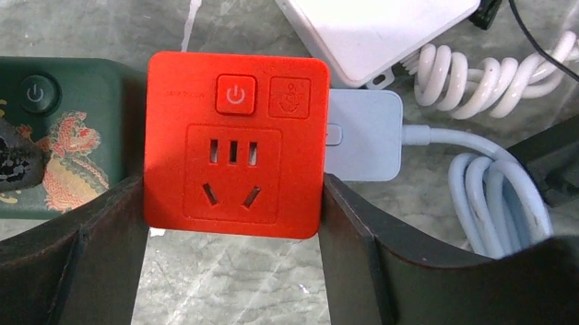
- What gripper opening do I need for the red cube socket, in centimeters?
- 5.8 cm
